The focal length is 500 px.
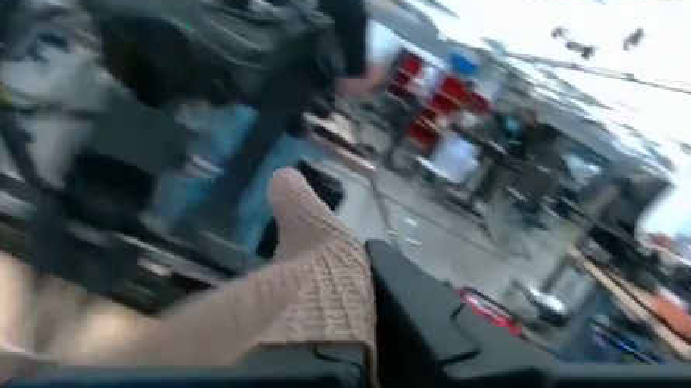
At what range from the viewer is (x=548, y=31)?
185.14 inches

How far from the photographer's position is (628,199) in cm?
378.7

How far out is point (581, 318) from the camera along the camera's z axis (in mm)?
3500

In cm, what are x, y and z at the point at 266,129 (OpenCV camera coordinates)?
(-9.7, -7.8, 60.1)

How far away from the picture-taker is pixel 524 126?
488.3cm

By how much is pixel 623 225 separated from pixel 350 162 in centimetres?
257.4

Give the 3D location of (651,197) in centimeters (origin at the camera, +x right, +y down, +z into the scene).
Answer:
(218.4, 2.5, 374.5)

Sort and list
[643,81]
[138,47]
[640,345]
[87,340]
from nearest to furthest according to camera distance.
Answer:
1. [138,47]
2. [87,340]
3. [640,345]
4. [643,81]

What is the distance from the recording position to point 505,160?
4964 mm

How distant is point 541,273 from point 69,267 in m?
4.518

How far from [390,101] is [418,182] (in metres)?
0.843

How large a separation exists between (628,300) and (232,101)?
3067mm

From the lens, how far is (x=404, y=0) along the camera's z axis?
4.783 meters

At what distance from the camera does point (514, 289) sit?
4.209 meters

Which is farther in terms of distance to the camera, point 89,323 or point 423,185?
point 423,185

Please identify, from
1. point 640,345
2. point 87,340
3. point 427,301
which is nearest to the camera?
point 427,301

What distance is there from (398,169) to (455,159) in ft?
1.892

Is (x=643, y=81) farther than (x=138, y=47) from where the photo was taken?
Yes

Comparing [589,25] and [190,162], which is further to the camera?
[589,25]

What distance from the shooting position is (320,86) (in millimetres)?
579

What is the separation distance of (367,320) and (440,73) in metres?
4.978

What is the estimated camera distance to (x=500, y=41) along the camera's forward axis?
477.2cm

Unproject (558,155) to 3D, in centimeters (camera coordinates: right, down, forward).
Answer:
(199.0, -36.3, 486.0)
